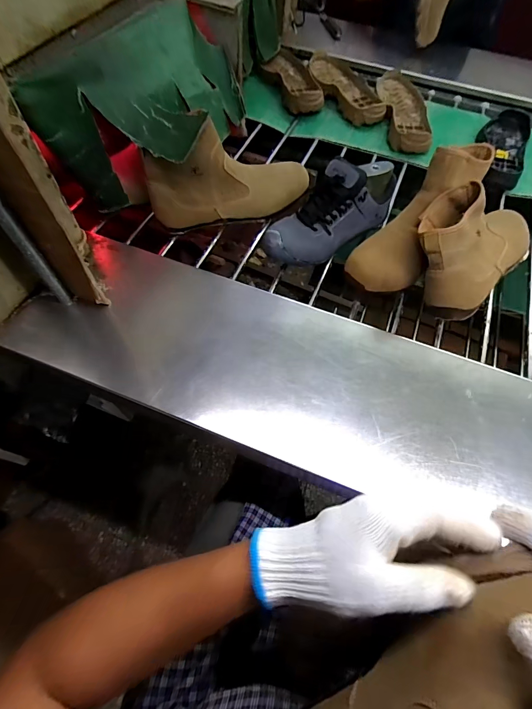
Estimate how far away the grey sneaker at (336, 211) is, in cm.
59.3
